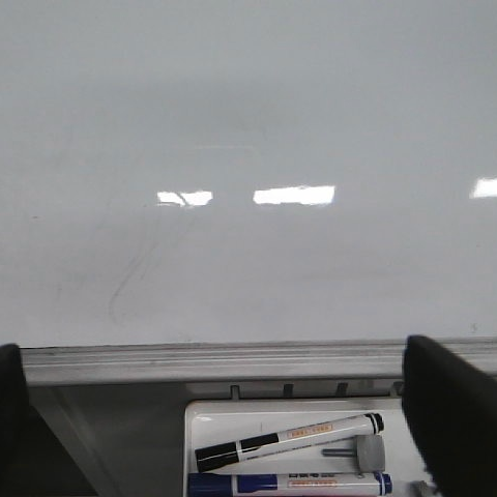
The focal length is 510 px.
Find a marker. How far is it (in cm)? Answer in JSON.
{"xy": [216, 456], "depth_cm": 37.6}
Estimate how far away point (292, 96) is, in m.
0.240
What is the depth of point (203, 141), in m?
0.246
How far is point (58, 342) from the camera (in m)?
0.266
